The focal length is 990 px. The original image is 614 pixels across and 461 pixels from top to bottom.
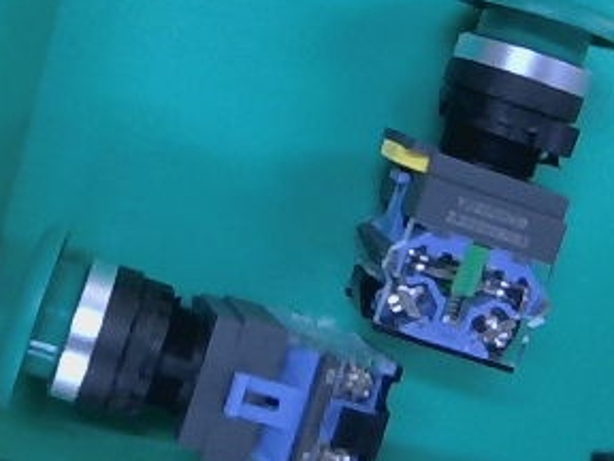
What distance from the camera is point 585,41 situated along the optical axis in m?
0.209

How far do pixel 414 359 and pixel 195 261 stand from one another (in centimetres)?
5.8

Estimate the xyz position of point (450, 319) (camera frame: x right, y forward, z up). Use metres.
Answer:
(0.030, 0.214, -0.018)

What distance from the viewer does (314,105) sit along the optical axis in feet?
0.753

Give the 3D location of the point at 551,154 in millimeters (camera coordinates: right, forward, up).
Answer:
(51, 213, 16)

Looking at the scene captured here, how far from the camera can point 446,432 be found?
248 mm

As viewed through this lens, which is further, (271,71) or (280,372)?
(271,71)

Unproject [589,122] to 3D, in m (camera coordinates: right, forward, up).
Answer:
(0.067, 0.242, 0.026)

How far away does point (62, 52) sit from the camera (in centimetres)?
21.7

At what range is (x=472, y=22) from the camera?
0.233 metres

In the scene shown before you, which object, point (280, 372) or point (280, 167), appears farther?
point (280, 167)

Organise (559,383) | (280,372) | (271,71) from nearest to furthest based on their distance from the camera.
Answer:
(280,372), (271,71), (559,383)

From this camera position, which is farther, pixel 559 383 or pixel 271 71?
pixel 559 383

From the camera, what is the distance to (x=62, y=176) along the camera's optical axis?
0.222 meters

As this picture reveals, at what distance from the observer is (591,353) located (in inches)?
9.89

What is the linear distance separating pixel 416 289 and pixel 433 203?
0.019 meters

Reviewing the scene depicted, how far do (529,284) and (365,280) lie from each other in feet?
0.113

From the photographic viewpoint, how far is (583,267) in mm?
248

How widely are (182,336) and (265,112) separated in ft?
0.185

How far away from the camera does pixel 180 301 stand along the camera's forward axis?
0.683 ft

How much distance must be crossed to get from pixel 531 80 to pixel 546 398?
0.276ft

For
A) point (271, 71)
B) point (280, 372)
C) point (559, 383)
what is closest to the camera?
point (280, 372)

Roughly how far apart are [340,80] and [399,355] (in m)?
0.067
